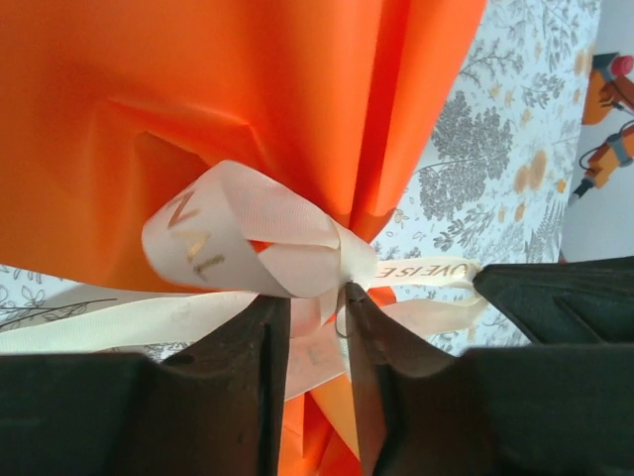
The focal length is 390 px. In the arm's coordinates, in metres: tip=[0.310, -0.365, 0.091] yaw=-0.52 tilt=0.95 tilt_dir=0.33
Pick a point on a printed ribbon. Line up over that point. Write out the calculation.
Printed ribbon: pixel (236, 232)
Going straight down, the gripper lands at: (316, 287)
Gap right in the picture ~ -0.032 m
Gap up in the picture ~ 0.026 m
Picture right, in the arm's axes = (cos(yaw), sin(yaw)) = (cos(-0.52), sin(-0.52)) = (0.868, -0.497)
Picture up, in the arm's axes = (-sin(yaw), cos(yaw)) = (0.497, 0.868)
Move = gap right * picture right + gap up * picture up = -0.032 * (0.868, -0.497) + 0.026 * (0.497, 0.868) = (-0.015, 0.038) m
Goal = tip + move = (0.310, -0.365) + (-0.015, 0.038) = (0.295, -0.327) m
Length of the move = sqrt((-0.015)**2 + 0.038**2) = 0.041 m
Lined up to begin with (within 0.02 m)? 0.041 >= 0.02, so no
